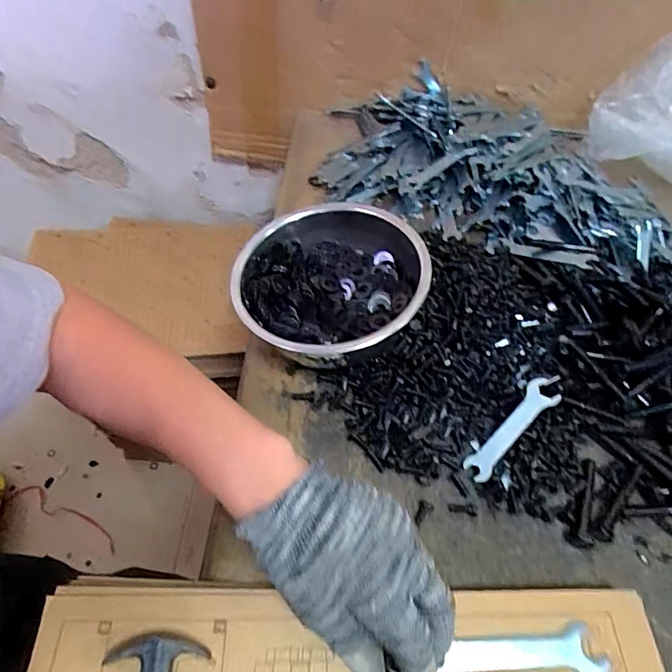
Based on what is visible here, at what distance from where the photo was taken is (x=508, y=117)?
0.667 m

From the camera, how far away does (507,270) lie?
49.9 cm

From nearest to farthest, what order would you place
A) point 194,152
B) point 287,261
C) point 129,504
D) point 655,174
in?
point 287,261 < point 655,174 < point 194,152 < point 129,504

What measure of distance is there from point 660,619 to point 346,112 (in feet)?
2.319

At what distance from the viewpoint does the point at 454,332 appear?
429 mm

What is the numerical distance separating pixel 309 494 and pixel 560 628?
0.189 m

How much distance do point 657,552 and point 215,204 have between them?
2.714ft

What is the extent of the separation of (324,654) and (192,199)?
2.623 feet

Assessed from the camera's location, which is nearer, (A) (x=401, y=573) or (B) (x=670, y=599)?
(A) (x=401, y=573)

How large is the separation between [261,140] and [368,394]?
543mm

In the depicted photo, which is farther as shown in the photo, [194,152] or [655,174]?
[194,152]

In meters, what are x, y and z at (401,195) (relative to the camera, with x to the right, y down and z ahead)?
(0.084, -0.180, 0.602)

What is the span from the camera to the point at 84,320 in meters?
0.309

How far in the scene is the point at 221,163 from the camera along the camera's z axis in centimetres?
81.4

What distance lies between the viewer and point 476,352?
434 millimetres

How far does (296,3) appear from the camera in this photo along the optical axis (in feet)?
2.095

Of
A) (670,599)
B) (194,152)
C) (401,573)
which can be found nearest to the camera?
(401,573)

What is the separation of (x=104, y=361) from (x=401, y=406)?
234 millimetres

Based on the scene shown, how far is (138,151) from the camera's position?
814mm

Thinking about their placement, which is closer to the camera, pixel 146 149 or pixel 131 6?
pixel 131 6

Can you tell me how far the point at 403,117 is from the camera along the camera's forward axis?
657 mm

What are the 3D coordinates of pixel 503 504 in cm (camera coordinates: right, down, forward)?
(13.1, 13.2, 36.7)

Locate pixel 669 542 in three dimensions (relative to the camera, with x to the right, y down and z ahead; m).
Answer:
(0.256, 0.158, 0.360)
